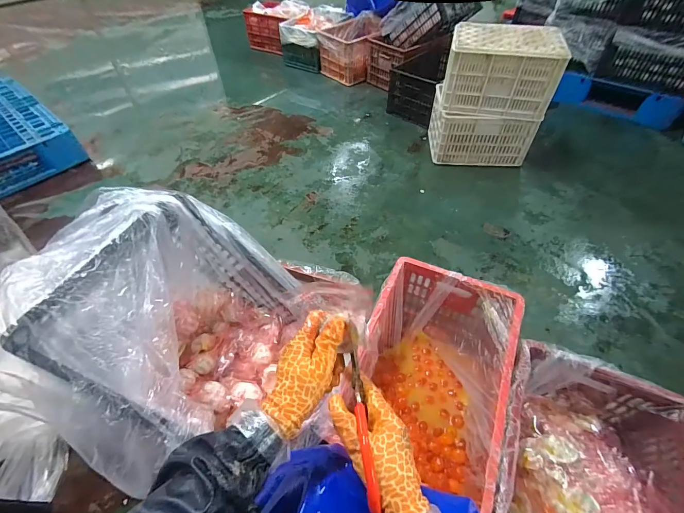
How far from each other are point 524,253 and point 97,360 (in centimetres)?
120.9

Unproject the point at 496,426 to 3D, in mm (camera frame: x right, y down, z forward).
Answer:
(282, 310, 600)

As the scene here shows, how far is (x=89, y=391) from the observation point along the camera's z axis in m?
0.409

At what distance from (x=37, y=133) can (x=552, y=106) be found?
2.511 m

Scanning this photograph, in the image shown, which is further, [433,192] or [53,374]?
[433,192]

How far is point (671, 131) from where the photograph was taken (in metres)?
1.483

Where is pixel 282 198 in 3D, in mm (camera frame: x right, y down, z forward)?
(-250, -244, 1383)

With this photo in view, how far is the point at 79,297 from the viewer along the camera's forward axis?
436mm

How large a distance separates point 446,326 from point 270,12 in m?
2.341

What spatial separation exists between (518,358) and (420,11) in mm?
1690

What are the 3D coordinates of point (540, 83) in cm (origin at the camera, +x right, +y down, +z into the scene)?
(68.7, -59.8, 113.7)

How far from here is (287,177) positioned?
57.99 inches

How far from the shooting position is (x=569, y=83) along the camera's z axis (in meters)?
1.650

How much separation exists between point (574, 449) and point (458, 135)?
45.33 inches

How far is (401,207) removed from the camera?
1.316m

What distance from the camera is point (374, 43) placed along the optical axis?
182.5cm

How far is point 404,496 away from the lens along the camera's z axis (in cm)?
32.5

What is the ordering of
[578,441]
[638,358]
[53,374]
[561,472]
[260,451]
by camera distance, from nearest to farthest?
[260,451]
[53,374]
[561,472]
[578,441]
[638,358]

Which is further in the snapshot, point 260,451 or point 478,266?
point 478,266

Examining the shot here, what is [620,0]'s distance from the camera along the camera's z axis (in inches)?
52.73

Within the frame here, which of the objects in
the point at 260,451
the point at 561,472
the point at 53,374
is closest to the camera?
the point at 260,451

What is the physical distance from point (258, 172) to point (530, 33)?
3.884ft

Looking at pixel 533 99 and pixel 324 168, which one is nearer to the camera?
pixel 533 99
